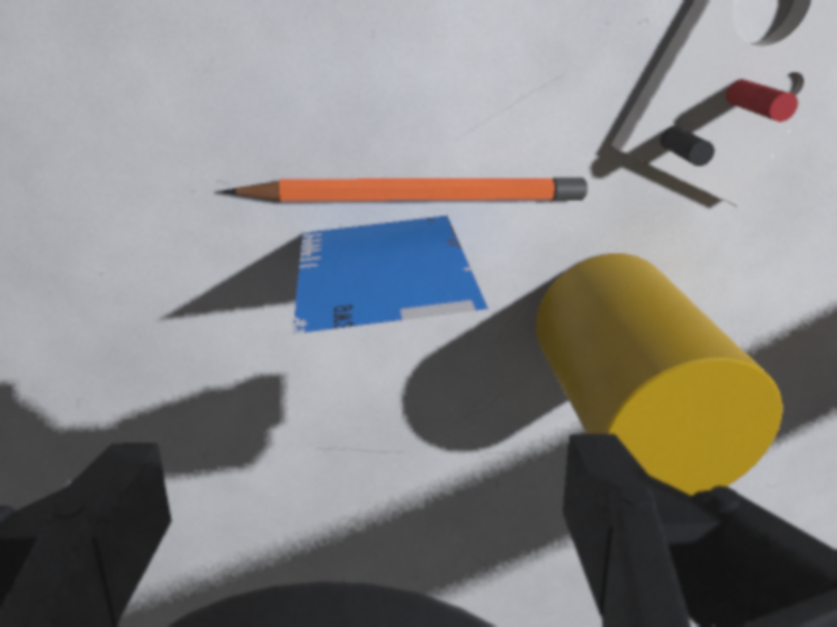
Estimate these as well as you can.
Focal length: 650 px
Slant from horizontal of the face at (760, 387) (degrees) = 1
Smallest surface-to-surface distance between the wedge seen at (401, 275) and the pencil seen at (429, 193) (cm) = 0.6
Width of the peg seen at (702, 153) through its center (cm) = 0.8
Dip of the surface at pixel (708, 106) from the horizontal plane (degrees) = 0
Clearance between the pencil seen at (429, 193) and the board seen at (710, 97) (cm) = 1.3
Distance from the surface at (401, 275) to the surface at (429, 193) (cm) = 3.8
